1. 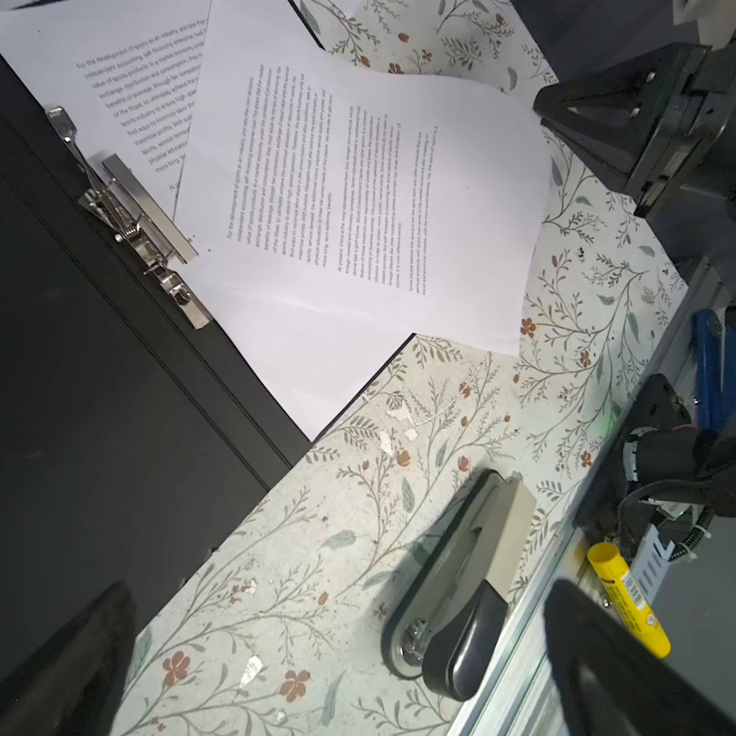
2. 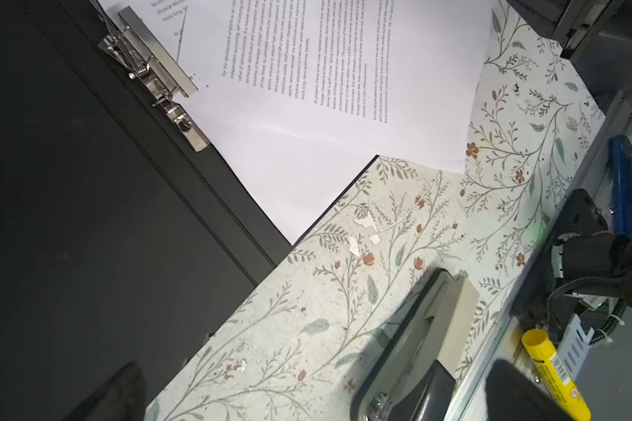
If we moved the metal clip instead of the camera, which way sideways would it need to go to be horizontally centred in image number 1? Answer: right
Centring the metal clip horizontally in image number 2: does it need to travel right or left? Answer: right
